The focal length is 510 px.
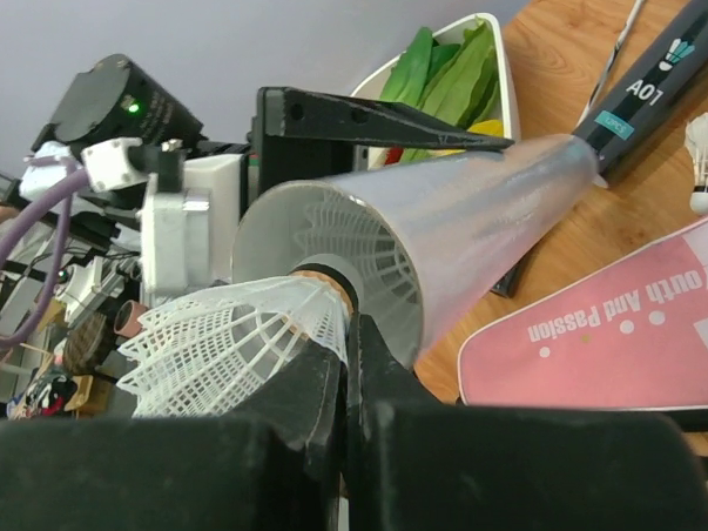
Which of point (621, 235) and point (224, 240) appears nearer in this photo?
point (224, 240)

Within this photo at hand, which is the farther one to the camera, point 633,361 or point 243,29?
point 243,29

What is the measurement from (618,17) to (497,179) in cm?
53.5

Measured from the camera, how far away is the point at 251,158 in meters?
0.240

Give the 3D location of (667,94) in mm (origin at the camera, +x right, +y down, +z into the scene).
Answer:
(293, -160, 469)

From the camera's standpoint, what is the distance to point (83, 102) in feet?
0.843

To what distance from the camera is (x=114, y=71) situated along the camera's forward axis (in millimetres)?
256

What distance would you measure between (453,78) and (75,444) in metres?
0.692

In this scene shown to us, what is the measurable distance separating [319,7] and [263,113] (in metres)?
0.570

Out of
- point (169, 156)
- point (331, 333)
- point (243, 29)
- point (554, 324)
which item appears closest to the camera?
point (331, 333)

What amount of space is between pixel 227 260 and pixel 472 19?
1.999 ft

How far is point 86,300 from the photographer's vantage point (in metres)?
1.377

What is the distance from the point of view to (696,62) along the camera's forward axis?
462 mm

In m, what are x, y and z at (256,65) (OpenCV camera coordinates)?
(-0.145, -0.297, 0.742)

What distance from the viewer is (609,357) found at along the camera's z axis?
1.429 ft

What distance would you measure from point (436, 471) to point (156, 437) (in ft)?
0.061

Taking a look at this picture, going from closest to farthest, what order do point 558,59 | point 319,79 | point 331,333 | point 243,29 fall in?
point 331,333, point 558,59, point 243,29, point 319,79

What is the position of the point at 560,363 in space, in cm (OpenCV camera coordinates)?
(18.9, 9.0, 46.4)

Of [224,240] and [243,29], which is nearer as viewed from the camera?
[224,240]

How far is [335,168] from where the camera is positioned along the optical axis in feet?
0.880

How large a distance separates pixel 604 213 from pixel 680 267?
0.123 meters

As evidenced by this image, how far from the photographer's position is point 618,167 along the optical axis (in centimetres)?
50.0

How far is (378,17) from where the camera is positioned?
29.31 inches
